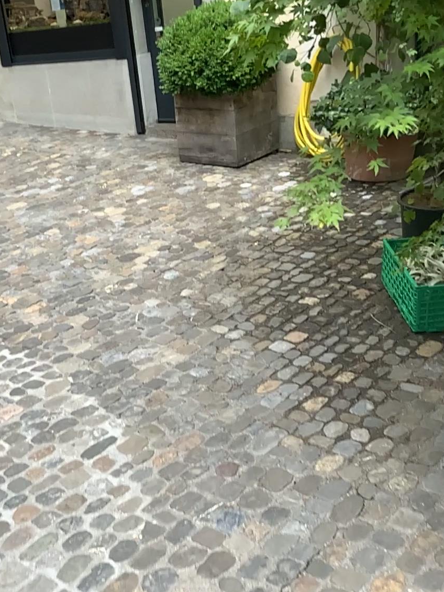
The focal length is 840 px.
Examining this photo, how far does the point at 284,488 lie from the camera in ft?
8.65

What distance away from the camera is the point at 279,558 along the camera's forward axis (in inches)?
91.7

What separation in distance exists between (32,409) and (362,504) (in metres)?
1.34

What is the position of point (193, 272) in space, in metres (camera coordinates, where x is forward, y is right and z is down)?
(4.45, -0.15, -0.12)

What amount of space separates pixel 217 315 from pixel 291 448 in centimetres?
118

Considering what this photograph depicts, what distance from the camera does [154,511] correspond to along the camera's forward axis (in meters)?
2.56

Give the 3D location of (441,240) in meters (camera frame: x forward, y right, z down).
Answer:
(3.93, 1.00, -0.25)

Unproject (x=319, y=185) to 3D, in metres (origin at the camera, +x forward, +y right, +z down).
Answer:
(2.17, 0.25, -0.28)

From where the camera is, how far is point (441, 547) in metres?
2.34

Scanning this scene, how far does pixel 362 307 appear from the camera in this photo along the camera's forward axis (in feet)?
12.8

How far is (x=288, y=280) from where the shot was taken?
4.25 m

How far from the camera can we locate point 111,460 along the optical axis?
283 centimetres

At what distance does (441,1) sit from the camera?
7.98 feet

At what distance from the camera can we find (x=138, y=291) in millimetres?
4257
